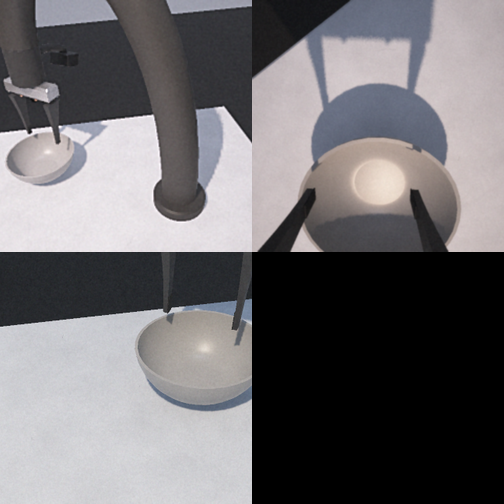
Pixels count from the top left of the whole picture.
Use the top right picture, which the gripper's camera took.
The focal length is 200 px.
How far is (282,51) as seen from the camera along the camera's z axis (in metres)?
1.063

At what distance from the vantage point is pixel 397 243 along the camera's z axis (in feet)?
0.644

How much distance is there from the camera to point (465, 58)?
0.171 meters

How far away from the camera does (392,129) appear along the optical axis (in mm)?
192

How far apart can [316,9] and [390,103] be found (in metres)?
1.047

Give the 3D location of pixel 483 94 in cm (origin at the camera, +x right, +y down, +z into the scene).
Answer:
(9.6, -2.8, 17.9)

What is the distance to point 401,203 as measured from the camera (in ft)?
0.687

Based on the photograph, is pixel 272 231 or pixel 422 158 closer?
pixel 422 158

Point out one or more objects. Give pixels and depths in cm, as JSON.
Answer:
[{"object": "bowl", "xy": [377, 197], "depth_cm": 20.9}]

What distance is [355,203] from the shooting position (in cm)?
21.1

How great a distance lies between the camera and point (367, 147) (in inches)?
7.24

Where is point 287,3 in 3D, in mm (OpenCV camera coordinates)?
(-457, -621, 997)

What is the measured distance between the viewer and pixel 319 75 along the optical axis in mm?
180

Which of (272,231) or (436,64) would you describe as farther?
(272,231)

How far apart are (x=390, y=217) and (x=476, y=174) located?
0.100 m

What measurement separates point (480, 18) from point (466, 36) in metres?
0.017

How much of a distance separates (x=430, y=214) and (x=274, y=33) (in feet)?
3.892
